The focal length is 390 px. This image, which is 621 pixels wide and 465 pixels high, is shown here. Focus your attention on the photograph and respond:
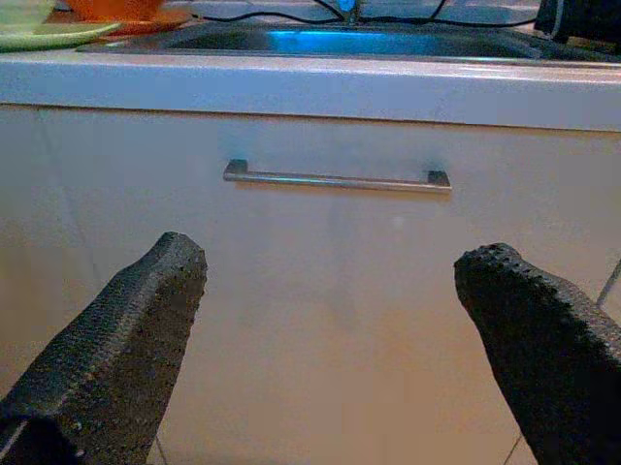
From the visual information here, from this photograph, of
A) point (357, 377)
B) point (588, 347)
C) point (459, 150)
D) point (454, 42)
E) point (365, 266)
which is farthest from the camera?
point (454, 42)

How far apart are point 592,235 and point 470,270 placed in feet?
1.122

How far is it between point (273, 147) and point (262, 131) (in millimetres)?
17

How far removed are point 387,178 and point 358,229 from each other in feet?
0.195

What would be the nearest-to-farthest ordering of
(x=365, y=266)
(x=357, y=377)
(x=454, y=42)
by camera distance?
(x=365, y=266), (x=357, y=377), (x=454, y=42)

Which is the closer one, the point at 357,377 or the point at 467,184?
the point at 467,184

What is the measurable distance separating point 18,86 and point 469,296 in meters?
0.403

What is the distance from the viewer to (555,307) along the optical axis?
7.0 centimetres

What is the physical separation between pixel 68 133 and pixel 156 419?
1.196ft

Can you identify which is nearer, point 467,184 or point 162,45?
point 467,184

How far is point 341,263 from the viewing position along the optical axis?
39.9 centimetres

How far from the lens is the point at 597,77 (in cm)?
29.1

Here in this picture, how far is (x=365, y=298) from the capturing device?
0.421 metres

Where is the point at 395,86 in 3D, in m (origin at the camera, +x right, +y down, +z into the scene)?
(0.068, -0.109, 0.299)

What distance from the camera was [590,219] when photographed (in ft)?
1.134

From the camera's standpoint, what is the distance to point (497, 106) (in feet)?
0.975

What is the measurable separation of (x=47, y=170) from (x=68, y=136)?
0.053 m

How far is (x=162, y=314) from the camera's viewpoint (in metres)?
0.075

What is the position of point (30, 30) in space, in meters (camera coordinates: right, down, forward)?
(-0.303, -0.216, 0.427)

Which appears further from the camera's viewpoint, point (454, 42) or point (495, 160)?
point (454, 42)

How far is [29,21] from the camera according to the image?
41.9 centimetres

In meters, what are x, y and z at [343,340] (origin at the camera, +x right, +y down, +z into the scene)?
(0.042, 0.134, 0.459)

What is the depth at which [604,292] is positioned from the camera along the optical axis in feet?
1.267
